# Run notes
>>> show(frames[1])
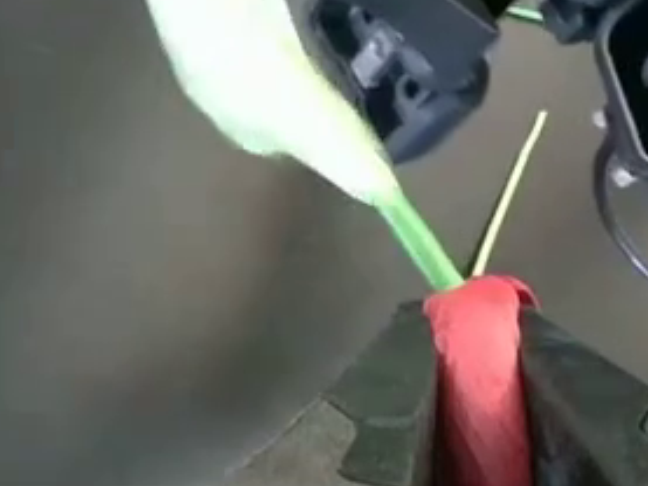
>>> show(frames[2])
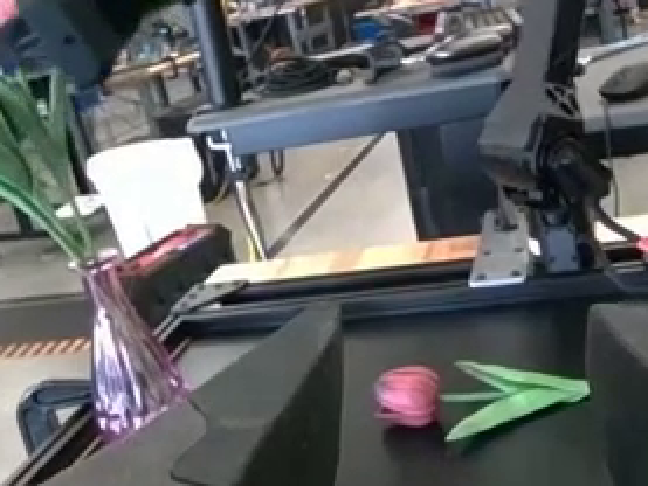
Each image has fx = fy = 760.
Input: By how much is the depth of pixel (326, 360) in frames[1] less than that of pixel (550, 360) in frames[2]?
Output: 0.168 meters
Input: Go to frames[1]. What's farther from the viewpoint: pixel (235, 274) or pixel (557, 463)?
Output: Pixel (235, 274)
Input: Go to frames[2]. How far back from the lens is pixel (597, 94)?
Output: 1.014 meters
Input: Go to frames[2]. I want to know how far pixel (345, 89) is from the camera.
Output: 1.040 meters
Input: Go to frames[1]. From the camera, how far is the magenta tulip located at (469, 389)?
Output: 0.085 meters
